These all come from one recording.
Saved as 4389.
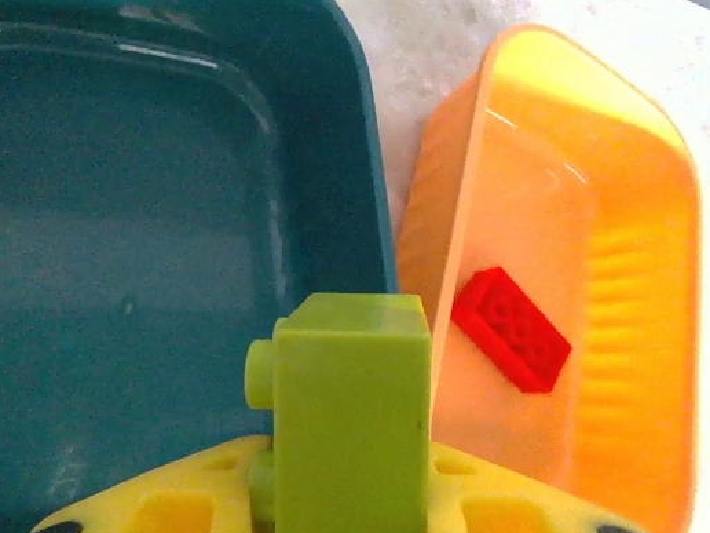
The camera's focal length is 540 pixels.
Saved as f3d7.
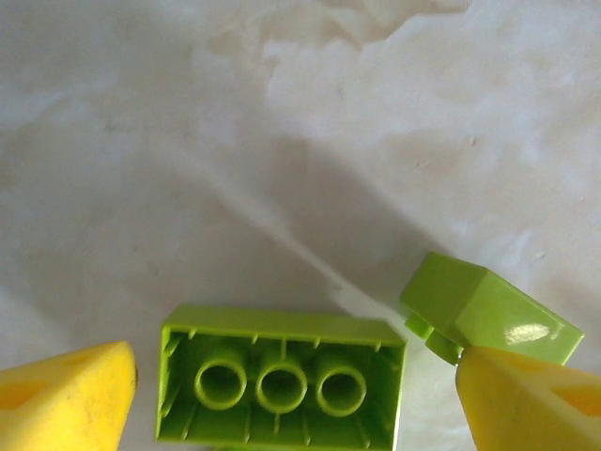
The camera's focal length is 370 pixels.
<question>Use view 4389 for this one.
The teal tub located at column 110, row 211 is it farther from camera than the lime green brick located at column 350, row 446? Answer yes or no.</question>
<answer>Yes</answer>
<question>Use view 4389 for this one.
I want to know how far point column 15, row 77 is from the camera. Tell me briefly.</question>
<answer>I'd estimate 19.9 centimeters.</answer>
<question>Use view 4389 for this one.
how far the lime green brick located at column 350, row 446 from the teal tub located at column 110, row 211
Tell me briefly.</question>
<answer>My estimate is 18.7 centimeters.</answer>
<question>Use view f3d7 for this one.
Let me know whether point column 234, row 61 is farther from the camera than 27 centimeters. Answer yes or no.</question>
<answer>No</answer>
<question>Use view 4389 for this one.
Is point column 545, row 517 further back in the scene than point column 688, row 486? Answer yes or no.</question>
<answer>No</answer>
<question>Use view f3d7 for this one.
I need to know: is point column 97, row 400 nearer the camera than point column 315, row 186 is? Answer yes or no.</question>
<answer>Yes</answer>
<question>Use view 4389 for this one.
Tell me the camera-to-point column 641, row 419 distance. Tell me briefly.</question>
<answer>Looks like 28.5 centimeters.</answer>
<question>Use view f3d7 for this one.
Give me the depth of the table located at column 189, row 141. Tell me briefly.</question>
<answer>Maybe 11.2 centimeters.</answer>
